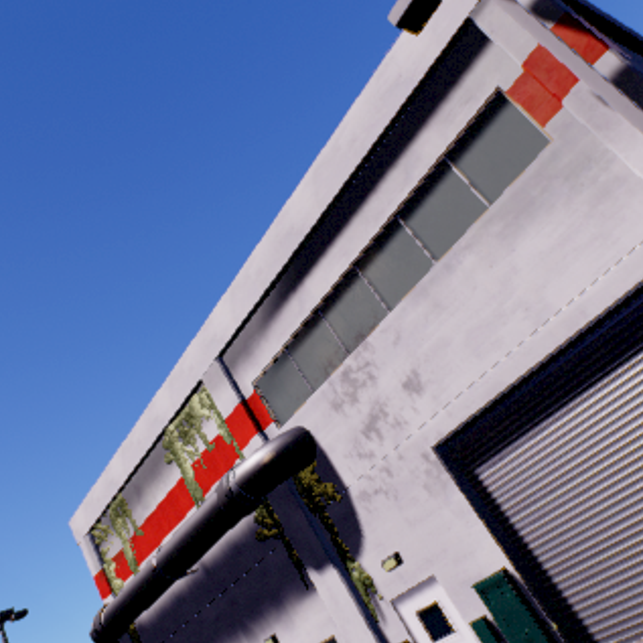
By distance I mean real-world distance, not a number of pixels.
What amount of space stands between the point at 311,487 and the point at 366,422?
245 cm

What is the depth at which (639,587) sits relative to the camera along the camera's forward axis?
11.5 meters

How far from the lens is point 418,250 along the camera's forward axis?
1371 centimetres

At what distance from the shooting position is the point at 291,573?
652 inches

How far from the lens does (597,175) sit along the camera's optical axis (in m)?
11.3

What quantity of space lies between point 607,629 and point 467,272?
6759mm

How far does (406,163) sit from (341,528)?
8351mm

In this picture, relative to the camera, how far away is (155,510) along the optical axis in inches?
814

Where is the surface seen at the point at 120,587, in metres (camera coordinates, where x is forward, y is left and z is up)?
(22.41, 7.37, -9.72)

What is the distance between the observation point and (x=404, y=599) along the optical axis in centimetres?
1435

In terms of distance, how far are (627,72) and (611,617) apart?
8.98 metres

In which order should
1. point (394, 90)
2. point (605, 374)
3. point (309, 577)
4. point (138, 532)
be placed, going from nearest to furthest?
1. point (605, 374)
2. point (394, 90)
3. point (309, 577)
4. point (138, 532)

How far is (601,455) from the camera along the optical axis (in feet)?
38.6

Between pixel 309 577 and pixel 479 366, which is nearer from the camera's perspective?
pixel 479 366

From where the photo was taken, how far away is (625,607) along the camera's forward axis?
11.6m

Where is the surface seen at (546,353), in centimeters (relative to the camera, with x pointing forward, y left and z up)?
(1199, -383, -61)

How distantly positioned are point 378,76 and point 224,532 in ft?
38.5

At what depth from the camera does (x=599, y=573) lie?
11894 mm

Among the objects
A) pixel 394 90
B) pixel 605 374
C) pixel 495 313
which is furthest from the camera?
pixel 394 90

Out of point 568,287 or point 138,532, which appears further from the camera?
point 138,532

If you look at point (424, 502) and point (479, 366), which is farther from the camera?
point (424, 502)

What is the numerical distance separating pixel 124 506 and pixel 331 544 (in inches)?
377

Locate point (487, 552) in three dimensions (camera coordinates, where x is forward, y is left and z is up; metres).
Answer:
(12.92, -3.13, -4.52)
